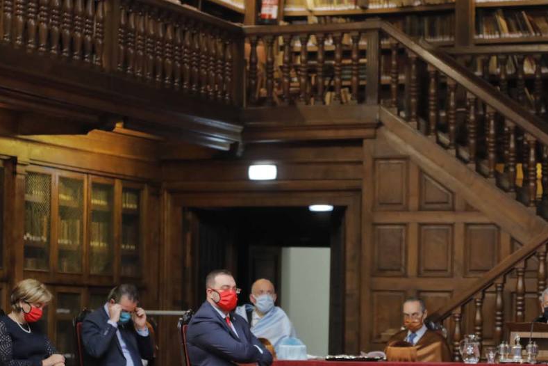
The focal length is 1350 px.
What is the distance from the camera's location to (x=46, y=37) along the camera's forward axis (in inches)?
347

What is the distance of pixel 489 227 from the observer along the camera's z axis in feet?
33.4

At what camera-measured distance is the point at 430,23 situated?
12282 mm

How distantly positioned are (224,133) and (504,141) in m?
2.19

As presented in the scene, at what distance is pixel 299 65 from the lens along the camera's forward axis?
11.0 m

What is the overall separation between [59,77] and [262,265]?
4.59 m

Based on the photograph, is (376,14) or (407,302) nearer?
(407,302)

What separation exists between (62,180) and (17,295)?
2761 millimetres

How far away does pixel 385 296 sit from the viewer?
411 inches

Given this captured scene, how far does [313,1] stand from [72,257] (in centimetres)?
368

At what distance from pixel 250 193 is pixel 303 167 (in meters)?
0.53

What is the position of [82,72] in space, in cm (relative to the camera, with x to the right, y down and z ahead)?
(-128, -74, 910)

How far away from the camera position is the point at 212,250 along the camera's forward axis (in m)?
11.9

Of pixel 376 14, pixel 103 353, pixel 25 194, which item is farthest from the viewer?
pixel 376 14

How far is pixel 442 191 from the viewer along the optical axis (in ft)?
34.0

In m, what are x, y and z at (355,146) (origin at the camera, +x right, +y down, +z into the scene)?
(0.65, -0.29, 10.79)

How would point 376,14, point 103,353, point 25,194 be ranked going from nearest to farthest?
1. point 103,353
2. point 25,194
3. point 376,14

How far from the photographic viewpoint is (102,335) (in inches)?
327

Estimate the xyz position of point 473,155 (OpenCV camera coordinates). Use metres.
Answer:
(1.51, -0.21, 10.22)

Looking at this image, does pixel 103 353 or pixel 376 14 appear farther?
pixel 376 14

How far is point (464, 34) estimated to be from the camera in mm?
11983

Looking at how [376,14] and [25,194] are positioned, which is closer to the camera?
[25,194]

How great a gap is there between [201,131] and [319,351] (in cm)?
531
